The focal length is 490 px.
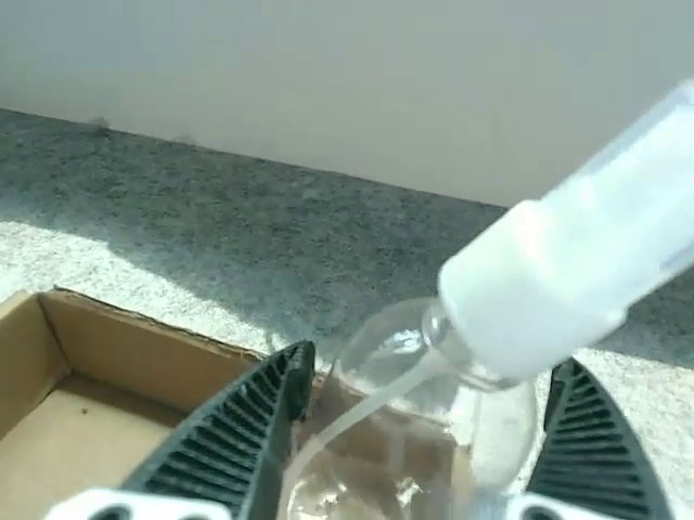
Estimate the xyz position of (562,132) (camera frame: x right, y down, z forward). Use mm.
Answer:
(114, -72, 277)

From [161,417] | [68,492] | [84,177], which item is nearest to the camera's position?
[68,492]

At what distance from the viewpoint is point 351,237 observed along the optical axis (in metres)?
0.272

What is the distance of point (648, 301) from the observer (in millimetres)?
257

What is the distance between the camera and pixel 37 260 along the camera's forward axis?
0.763 ft

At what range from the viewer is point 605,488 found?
78 millimetres

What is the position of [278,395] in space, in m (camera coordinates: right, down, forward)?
(-0.017, 0.028, 0.102)

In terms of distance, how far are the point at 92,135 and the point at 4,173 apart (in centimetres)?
6.1

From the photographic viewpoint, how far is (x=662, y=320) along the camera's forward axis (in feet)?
0.810

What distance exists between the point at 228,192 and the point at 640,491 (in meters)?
0.260

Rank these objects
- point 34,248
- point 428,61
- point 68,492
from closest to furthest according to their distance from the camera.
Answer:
point 68,492, point 34,248, point 428,61

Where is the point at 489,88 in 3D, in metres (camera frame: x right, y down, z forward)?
(0.071, -0.095, 0.270)

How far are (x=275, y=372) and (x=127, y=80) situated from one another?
27.9cm

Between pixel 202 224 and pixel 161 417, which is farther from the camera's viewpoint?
pixel 202 224

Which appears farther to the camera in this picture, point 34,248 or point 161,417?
point 34,248

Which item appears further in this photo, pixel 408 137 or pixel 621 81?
pixel 408 137

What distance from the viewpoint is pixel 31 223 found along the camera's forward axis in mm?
252

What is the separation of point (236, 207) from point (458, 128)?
137 millimetres

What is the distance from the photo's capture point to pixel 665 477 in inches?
7.16

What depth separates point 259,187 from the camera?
30.0 centimetres

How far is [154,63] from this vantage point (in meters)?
0.302

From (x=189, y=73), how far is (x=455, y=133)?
0.547 ft

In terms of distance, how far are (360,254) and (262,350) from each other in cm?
8.1
